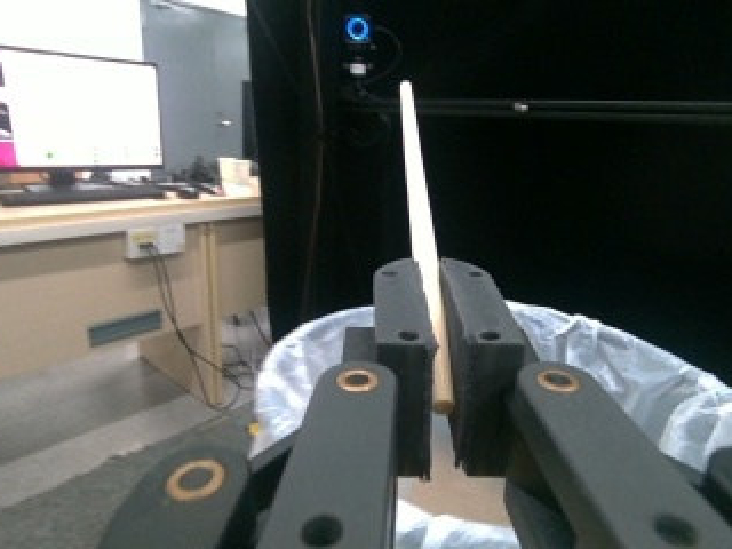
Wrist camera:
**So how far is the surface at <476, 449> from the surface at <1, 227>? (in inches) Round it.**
56 inches

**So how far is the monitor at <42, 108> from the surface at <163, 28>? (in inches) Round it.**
118 inches

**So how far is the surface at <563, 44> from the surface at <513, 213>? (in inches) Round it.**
15 inches

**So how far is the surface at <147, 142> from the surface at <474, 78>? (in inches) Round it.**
45 inches

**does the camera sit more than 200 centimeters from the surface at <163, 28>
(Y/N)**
Y

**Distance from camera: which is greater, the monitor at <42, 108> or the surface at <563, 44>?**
the monitor at <42, 108>

